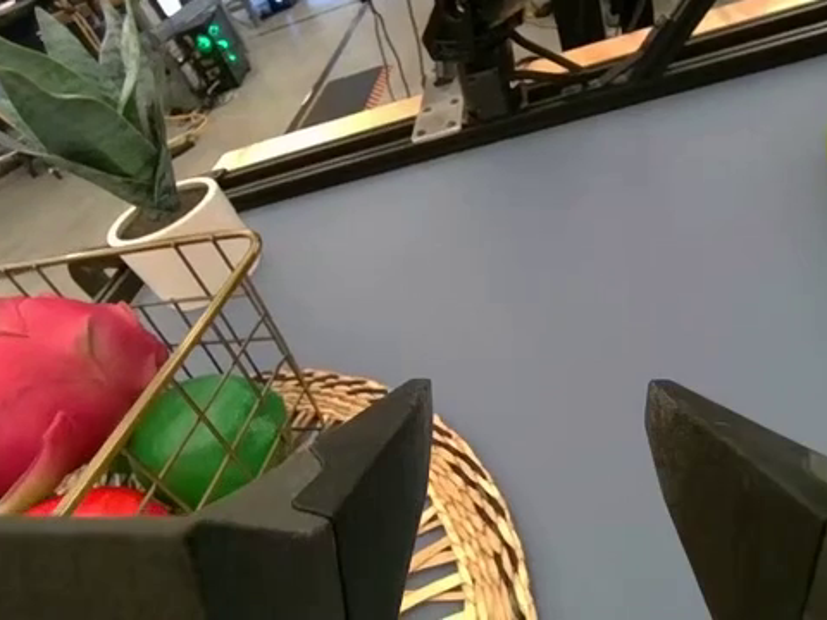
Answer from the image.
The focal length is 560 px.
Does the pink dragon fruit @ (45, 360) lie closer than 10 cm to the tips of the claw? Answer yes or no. no
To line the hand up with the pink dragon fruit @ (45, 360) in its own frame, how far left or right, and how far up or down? left by 20.6 cm, down by 4.6 cm
